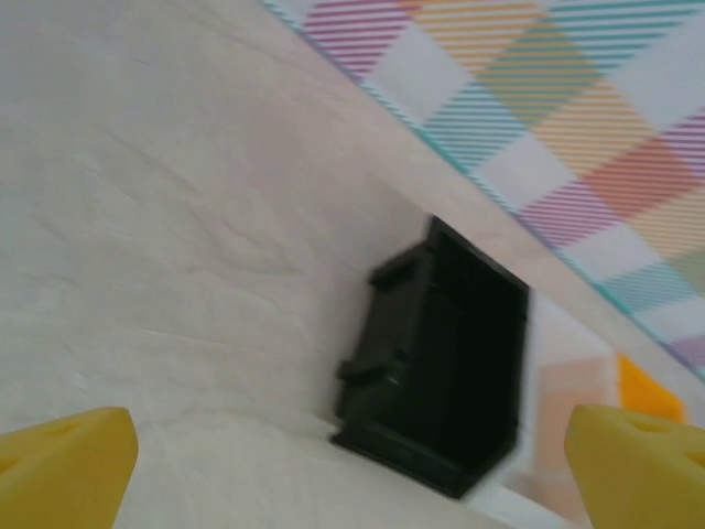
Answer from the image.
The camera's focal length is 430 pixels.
Q1. Report the depth value at the black bin seen at 441,353. Measure in mm.
A1. 395 mm.

Q2. how far the black bin seen at 441,353 from the surface at 83,434
Measure in mm.
A2. 349 mm.

Q3. Find the depth of the surface at 83,434. Measure in mm.
A3. 76 mm.

Q4. Along the viewing direction, how far away is the surface at 289,354, in mm?
A4. 322 mm.

Q5. At what distance from the camera does the surface at 105,477 appear, in mm?
A5. 83 mm.

